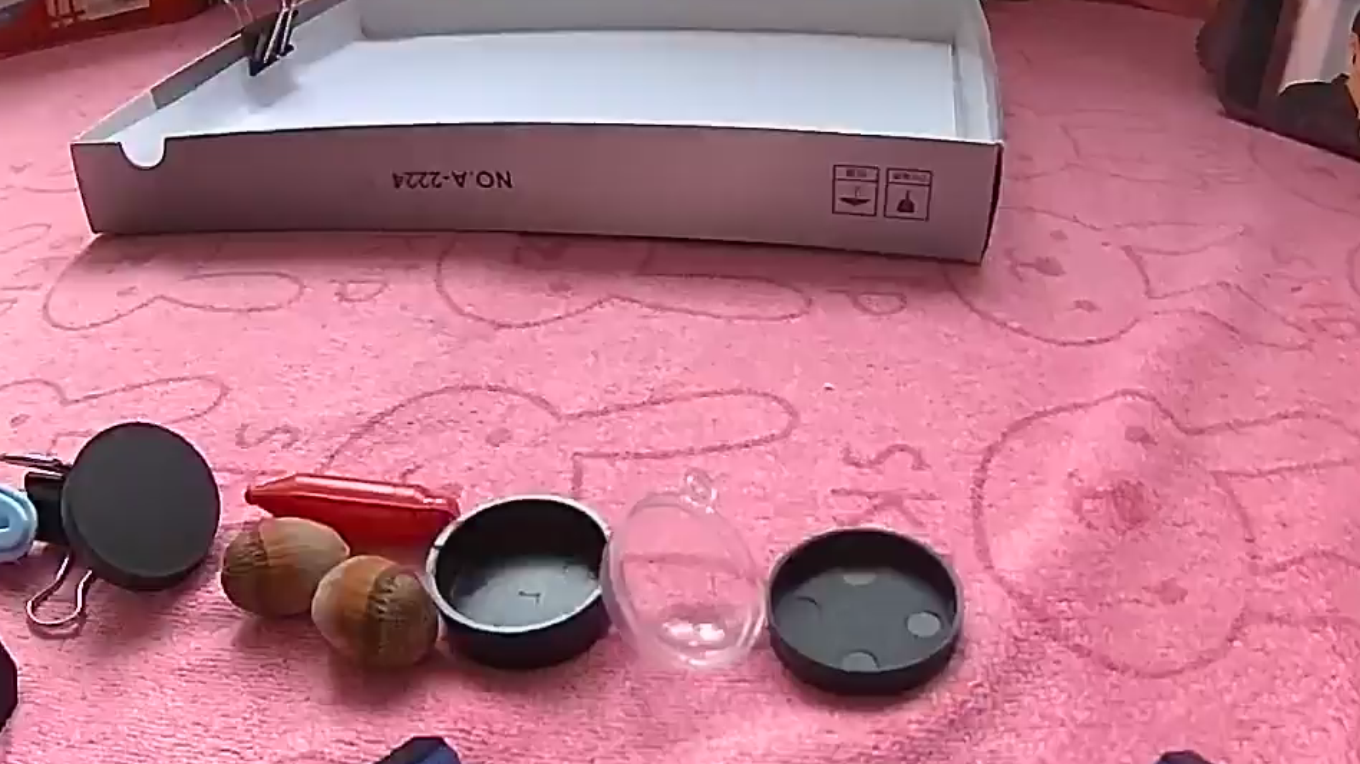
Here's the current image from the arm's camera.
Query: Planning a pinch grasp on the black lid near (x=862, y=604): how wide is it? Answer in mm. No need to be exact. Answer in a sentence.
Result: The width across the black lid near (x=862, y=604) works out to 33 millimetres.
Query: Need depth of the white tray from the camera. Answer in mm. No need to be exact. Answer in a sentence.
Result: By my estimate, the white tray is 274 millimetres from the camera.
Query: How do the black lid near (x=862, y=604) and the phone compare, which is closer to the camera? Answer in a sentence.
Result: Of the two, the black lid near (x=862, y=604) and the phone, the one nearest the camera is the black lid.
Query: What's the straight distance from the black lid near (x=862, y=604) over to the white tray near (x=527, y=144)? Answer in mm. No need to be exact. Answer in a sentence.
Result: The distance separating the black lid near (x=862, y=604) and the white tray near (x=527, y=144) is roughly 169 millimetres.
